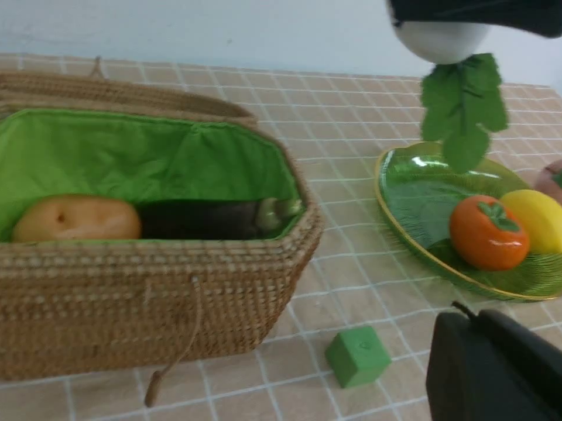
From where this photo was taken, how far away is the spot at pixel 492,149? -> Roughly 82.2 cm from the viewpoint.
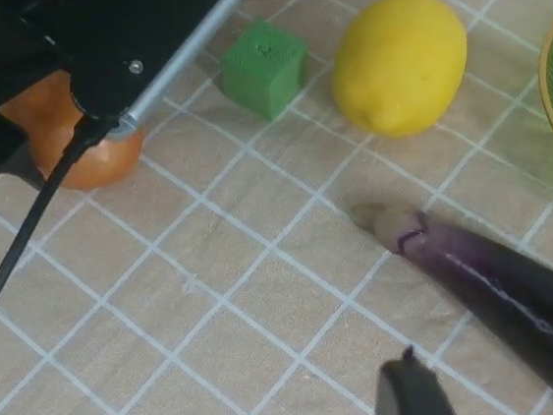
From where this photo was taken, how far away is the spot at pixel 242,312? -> Roughly 44.9 cm from the viewpoint.
